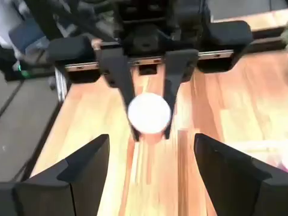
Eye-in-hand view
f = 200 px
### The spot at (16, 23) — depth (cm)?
~252.7 cm.

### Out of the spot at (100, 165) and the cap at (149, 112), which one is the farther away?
The cap at (149, 112).

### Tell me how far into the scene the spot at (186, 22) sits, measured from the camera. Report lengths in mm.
~181 mm.

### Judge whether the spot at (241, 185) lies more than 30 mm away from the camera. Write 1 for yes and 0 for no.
1

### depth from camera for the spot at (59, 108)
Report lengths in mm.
~521 mm.

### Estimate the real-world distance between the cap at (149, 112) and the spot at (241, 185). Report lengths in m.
~0.069 m.

